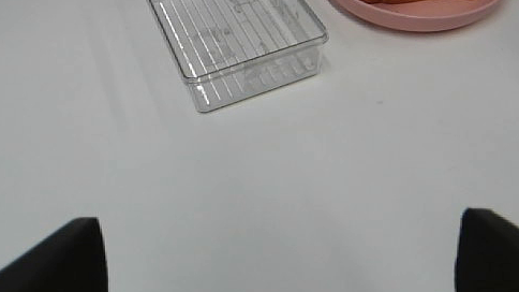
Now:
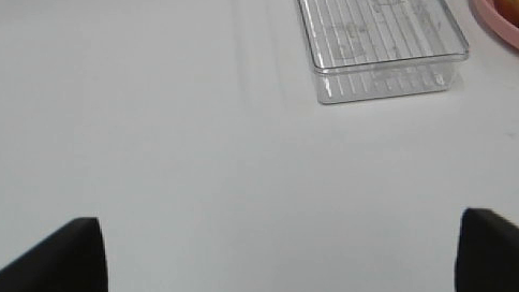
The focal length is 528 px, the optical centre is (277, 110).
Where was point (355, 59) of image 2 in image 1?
[226, 62]
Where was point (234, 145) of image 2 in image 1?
[120, 174]
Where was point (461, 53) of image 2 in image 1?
[321, 36]
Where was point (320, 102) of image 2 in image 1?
[198, 111]
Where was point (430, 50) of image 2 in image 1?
[294, 39]
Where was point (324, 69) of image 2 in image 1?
[196, 78]
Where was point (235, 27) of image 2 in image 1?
[98, 54]
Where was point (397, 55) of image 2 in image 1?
[265, 50]
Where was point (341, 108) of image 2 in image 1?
[222, 113]
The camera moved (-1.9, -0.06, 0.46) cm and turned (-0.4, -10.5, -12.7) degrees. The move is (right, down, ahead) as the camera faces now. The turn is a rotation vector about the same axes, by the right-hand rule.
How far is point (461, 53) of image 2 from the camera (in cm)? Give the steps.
Match in image 1: (321, 36)
Lens distortion: small
Without the rotation = (321, 36) rotated by (0.4, 10.5, 12.7) degrees = (437, 52)
Parallax in x = 437 - 461 = -24 px
Pixels from centre = 437 - 277 = 160 px
Depth = (focal length * move right - pixels from centre * move ahead) / parallax = (528 * (-1.9) - 160 * 0.46) / (-24) = (-1003.2 - 73.6) / (-24) = -1076.8 / (-24) = 44.9 cm
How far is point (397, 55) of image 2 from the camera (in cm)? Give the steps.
Match in image 1: (265, 50)
Lens distortion: small
Without the rotation = (265, 50) rotated by (0.4, 10.5, 12.7) degrees = (376, 55)
Parallax in x = 376 - 397 = -21 px
Pixels from centre = 376 - 277 = 99 px
Depth = (focal length * move right - pixels from centre * move ahead) / parallax = (528 * (-1.9) - 99 * 0.46) / (-21) = (-1003.2 - 45.54) / (-21) = -1048.74 / (-21) = 49.9 cm
